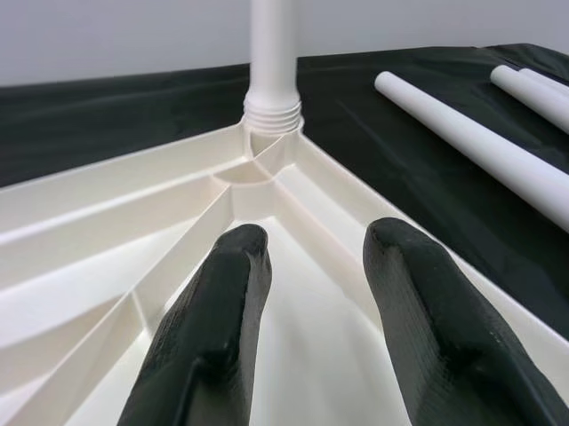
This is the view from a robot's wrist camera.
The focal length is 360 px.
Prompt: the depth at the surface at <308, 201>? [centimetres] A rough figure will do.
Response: 28cm

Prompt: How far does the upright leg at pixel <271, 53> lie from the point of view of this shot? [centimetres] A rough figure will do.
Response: 25cm

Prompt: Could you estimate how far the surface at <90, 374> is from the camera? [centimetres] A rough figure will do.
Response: 17cm

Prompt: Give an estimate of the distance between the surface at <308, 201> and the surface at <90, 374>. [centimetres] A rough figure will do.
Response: 18cm

